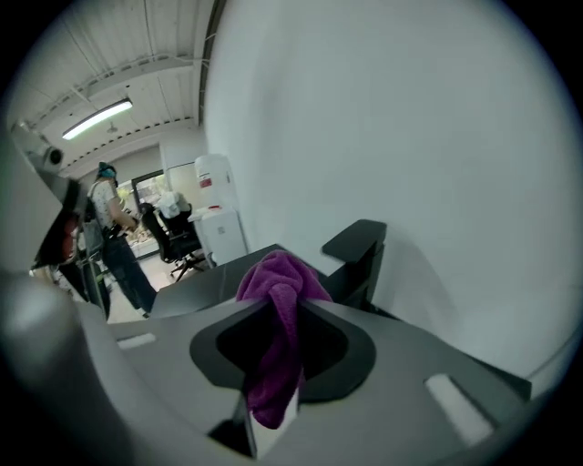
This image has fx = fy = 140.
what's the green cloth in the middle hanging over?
it's purple, not green, and it's hanging over the gripper
Tell me the distance between the camera and the cloth located at (279, 282). In cm, please. Round it.
11 cm.
Depth reading at the point at (268, 217)? In cm, please. Round it.
61 cm.
Find how much deeper the point at (237, 281) is than the point located at (360, 255) in this image. In cm, please. Round it.
27 cm.
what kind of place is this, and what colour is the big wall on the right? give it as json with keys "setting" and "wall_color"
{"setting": "indoor workspace", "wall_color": "white"}
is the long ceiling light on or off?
the ceiling light is on.
If I'm looking through this camera, how far away is the point at (362, 156)? In cm, please. Round it.
20 cm.
